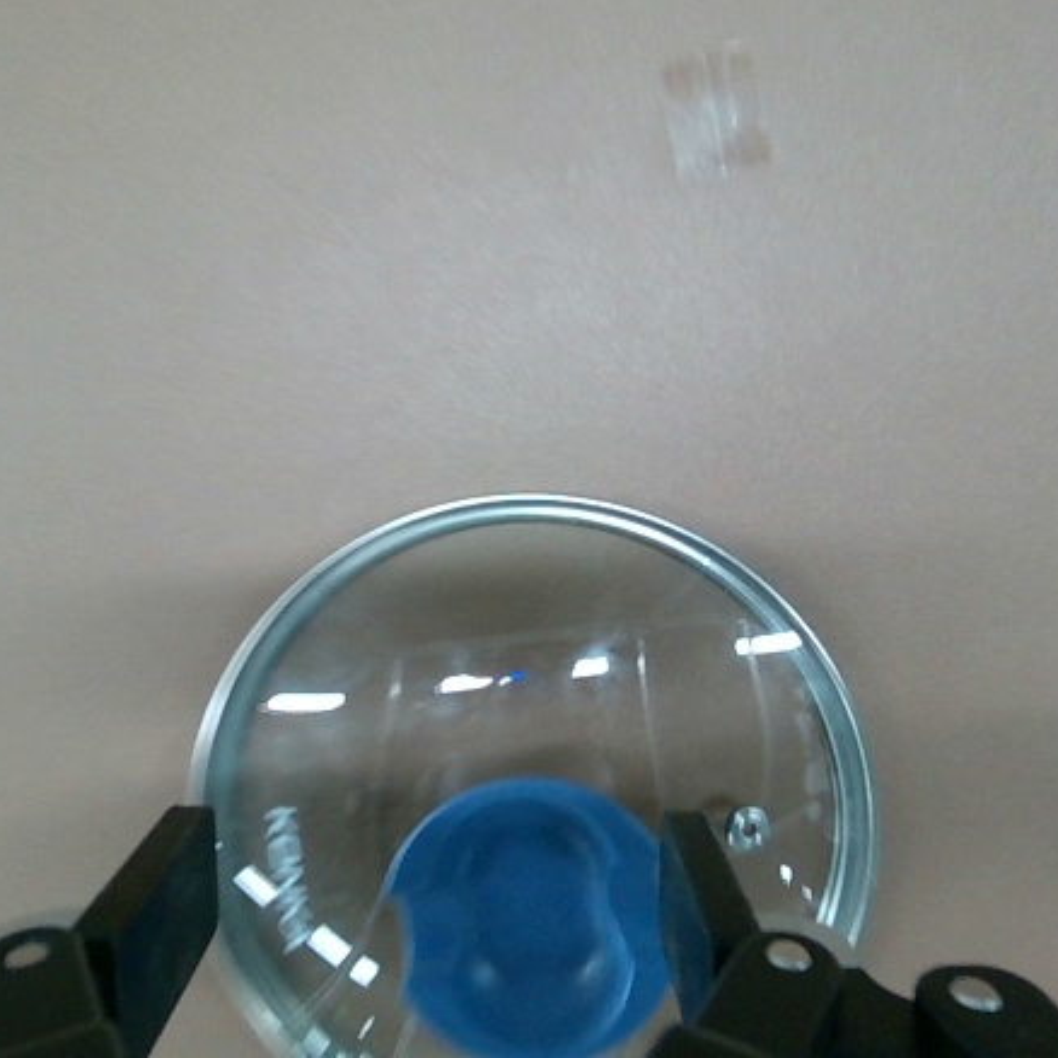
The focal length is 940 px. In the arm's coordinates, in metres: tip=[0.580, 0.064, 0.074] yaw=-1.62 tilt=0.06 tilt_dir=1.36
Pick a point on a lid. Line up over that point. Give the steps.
Lid: pixel (450, 742)
Going straight down, the gripper lands at: (452, 793)
Offset right in the image: about -0.006 m
Offset up in the image: about -0.008 m, after correcting for the viewing angle (in raw pixels, the point is above the landing spot)
Image right, in the arm's axes = (cos(yaw), sin(yaw)) = (cos(-1.62), sin(-1.62)) = (-0.049, -0.999)
Image up, in the arm's axes = (-sin(yaw), cos(yaw)) = (0.999, -0.049)
Move = offset right * image right + offset up * image up = -0.006 * (-0.049, -0.999) + (-0.008) * (0.999, -0.049) = (-0.008, 0.006) m
New position = tip + move = (0.580, 0.064) + (-0.008, 0.006) = (0.572, 0.070) m
Length of the move = sqrt((-0.008)^2 + 0.006^2) = 0.010 m
Lined up before moving (within 0.02 m)? 0.010 < 0.02, so yes
